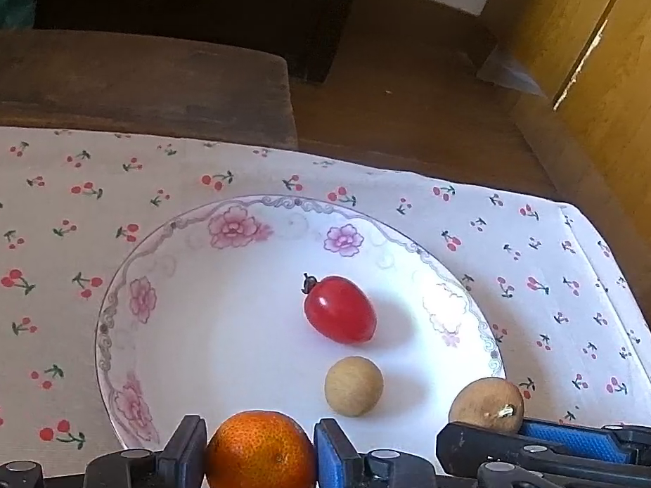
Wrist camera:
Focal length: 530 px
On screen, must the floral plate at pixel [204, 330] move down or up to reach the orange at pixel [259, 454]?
down
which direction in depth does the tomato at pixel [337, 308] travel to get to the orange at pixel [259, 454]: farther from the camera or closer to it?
closer
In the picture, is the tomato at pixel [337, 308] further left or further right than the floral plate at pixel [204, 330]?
right
